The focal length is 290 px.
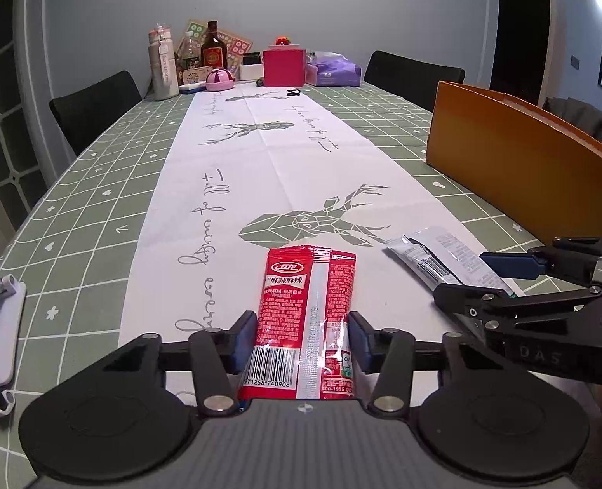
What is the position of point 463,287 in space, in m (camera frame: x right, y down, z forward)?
(0.096, 0.025, 0.150)

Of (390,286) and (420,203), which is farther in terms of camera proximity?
(420,203)

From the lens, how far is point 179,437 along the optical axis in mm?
46

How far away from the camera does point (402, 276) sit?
0.660 feet

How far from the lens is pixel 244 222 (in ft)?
0.82

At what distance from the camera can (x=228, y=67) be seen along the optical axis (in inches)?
37.53

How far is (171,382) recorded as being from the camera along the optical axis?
13.9 centimetres

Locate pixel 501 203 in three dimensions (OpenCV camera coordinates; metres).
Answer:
(0.226, -0.048, 0.269)

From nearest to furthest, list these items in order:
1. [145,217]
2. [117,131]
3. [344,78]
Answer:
1. [145,217]
2. [117,131]
3. [344,78]

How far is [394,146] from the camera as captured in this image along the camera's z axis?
1.323 feet

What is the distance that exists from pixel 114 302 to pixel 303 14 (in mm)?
1178

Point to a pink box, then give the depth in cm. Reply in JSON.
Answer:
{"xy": [284, 66], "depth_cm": 74.0}

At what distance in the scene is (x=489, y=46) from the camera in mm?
1035

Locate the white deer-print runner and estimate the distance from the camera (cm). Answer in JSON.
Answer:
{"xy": [265, 177], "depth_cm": 31.6}

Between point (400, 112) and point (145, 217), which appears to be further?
point (400, 112)

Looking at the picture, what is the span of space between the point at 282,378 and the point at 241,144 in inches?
13.77

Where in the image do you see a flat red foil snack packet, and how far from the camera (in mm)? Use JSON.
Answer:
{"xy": [309, 321], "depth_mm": 150}

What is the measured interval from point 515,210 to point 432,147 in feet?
0.45

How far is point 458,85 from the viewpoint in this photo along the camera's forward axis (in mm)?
298

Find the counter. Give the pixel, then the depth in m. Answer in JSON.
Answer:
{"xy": [90, 208], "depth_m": 0.283}

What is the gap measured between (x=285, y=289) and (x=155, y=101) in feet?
2.95
